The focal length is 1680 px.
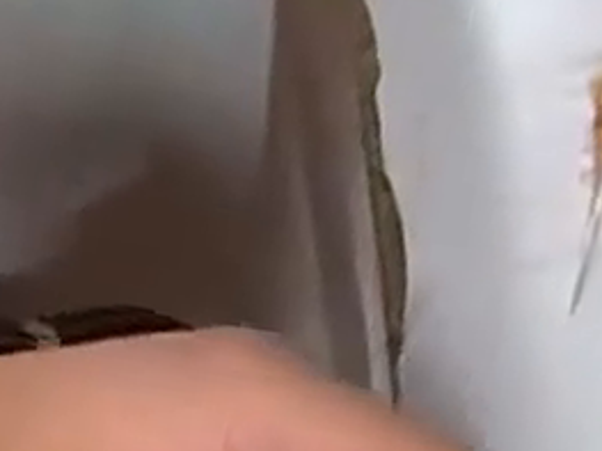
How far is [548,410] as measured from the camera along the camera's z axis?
337 millimetres

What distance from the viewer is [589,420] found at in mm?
337

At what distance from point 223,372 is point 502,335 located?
97 millimetres

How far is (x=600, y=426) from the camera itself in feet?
1.101

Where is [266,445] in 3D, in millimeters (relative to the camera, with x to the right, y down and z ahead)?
(-5, 34, 261)

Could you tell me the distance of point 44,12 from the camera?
0.458m

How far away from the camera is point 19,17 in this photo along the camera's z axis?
1.499ft

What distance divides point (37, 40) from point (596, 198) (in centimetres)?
17.8

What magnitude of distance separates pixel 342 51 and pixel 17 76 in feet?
0.354

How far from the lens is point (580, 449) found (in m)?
0.333

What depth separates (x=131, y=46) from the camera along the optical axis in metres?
0.475

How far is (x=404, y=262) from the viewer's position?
1.168ft

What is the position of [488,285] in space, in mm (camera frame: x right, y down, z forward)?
(39, 12, 348)

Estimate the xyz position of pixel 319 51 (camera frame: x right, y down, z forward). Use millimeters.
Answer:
(6, -54, 523)

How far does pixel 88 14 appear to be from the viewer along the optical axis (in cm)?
46.4
